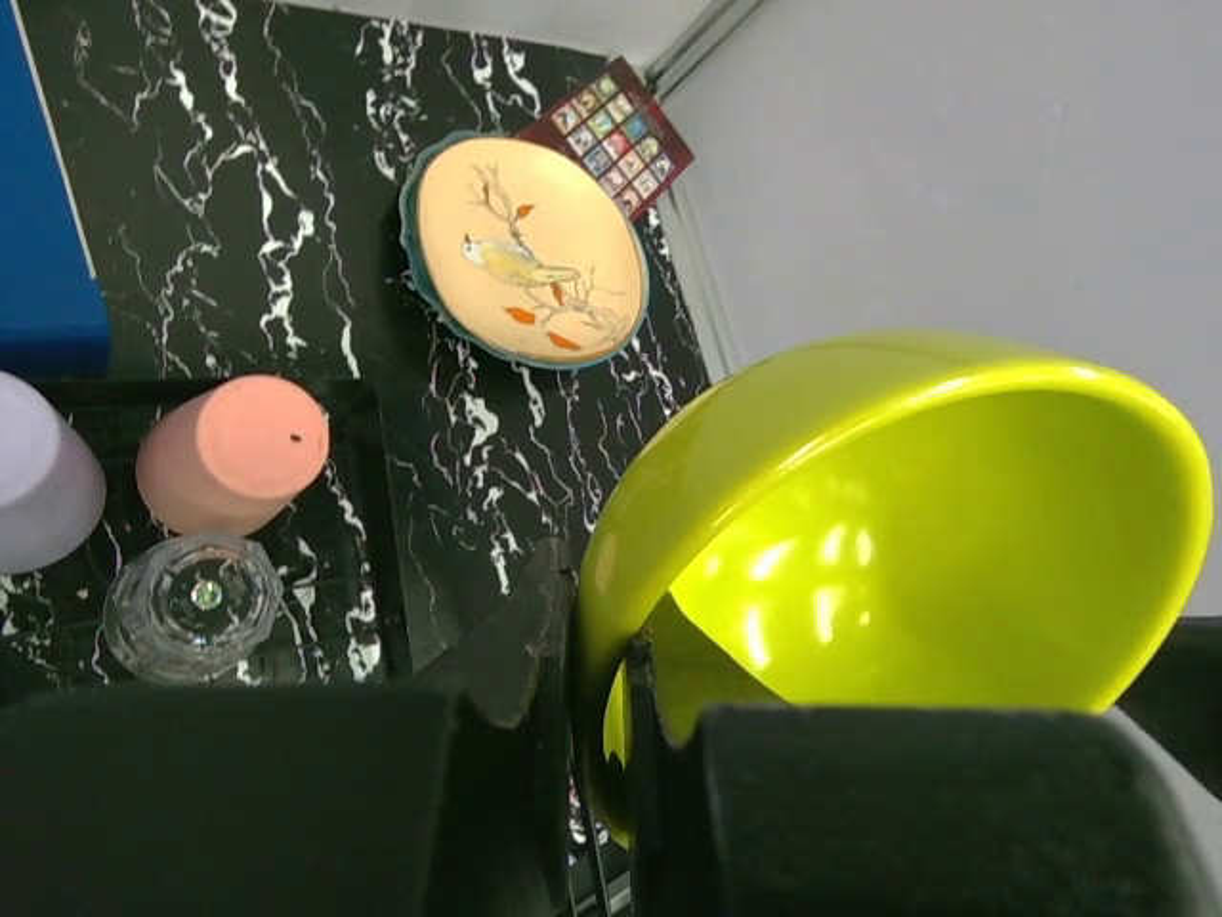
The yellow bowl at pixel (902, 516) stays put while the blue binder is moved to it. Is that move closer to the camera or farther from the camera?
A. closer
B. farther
A. closer

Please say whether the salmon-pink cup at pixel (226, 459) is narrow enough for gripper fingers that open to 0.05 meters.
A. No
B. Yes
A. No

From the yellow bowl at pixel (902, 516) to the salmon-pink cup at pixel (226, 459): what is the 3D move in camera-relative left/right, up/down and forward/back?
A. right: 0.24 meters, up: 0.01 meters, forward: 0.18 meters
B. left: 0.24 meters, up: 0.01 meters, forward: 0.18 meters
B. left: 0.24 meters, up: 0.01 meters, forward: 0.18 meters

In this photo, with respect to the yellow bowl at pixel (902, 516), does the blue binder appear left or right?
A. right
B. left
B. left

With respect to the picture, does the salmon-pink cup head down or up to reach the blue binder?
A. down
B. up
B. up

